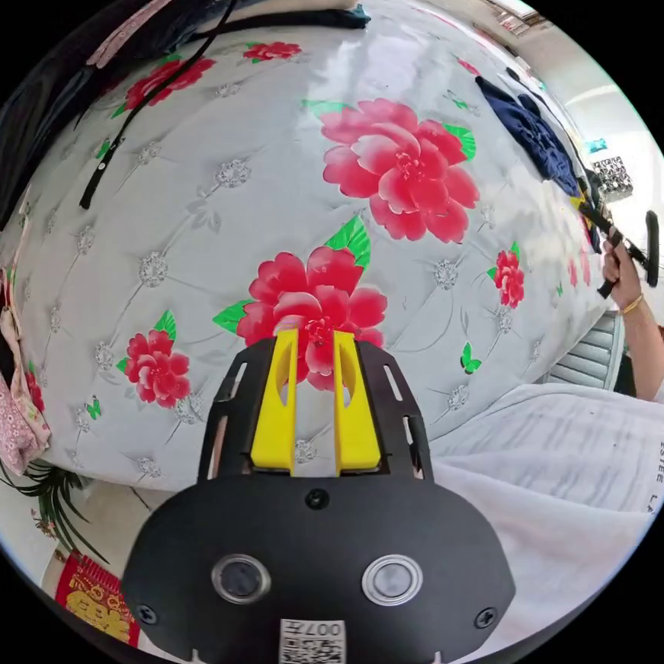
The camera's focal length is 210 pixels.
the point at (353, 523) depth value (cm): 4.1
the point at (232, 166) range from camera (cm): 21.2
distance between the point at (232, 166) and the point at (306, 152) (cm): 10.0
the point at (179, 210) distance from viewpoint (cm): 20.7
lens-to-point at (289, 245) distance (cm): 24.2
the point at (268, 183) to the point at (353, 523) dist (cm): 31.1
